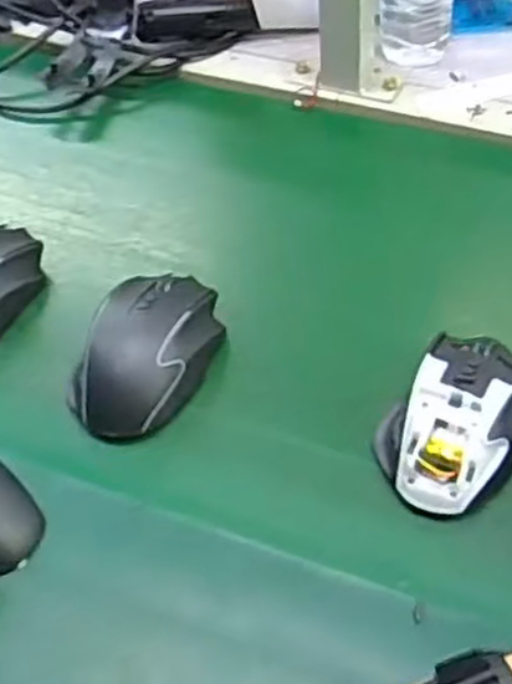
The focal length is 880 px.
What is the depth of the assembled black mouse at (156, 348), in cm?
53.2
